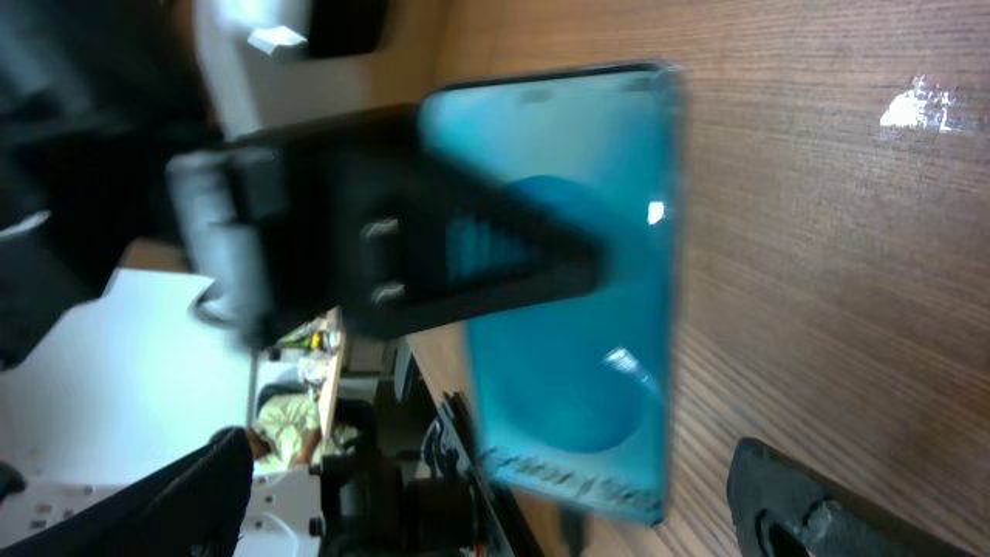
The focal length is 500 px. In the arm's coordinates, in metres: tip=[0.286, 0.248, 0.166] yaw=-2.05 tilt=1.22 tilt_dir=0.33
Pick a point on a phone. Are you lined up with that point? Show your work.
Phone: pixel (568, 133)
Where the gripper would land if it went straight down: (955, 444)
Offset right in the image ≈ 0.002 m
Offset up in the image ≈ 0.074 m
Image right, in the arm's axes = (cos(yaw), sin(yaw)) = (cos(-2.05), sin(-2.05)) = (-0.461, -0.887)
Image up, in the arm's axes = (-sin(yaw), cos(yaw)) = (0.887, -0.461)
Move = offset right · image right + offset up · image up = 0.002 · (-0.461, -0.887) + 0.074 · (0.887, -0.461) = (0.065, -0.036) m
Goal = tip + move = (0.286, 0.248) + (0.065, -0.036) = (0.351, 0.212) m
Length of the move = √(0.065² + (-0.036)²) = 0.074 m
Lined up (within 0.02 m)? 0.074 ≥ 0.02, so no
